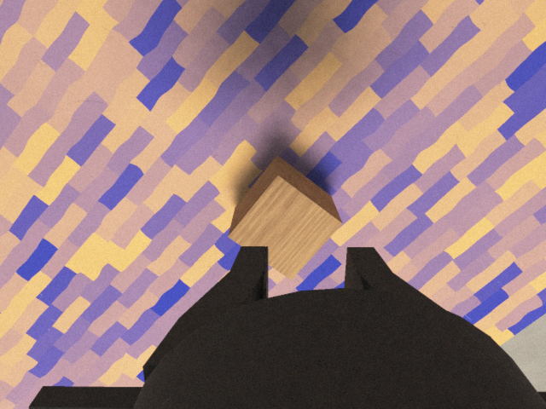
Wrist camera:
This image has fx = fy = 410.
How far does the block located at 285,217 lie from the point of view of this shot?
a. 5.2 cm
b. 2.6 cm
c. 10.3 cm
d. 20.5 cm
d. 20.5 cm
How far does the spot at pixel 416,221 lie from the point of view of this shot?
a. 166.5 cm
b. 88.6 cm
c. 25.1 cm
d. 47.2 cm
c. 25.1 cm
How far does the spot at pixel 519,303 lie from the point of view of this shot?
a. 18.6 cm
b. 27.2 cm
b. 27.2 cm
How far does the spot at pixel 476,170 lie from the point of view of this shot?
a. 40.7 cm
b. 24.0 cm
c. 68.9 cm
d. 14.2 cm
b. 24.0 cm
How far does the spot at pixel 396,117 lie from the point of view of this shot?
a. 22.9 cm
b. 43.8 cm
a. 22.9 cm
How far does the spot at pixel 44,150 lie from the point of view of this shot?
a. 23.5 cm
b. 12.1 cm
a. 23.5 cm
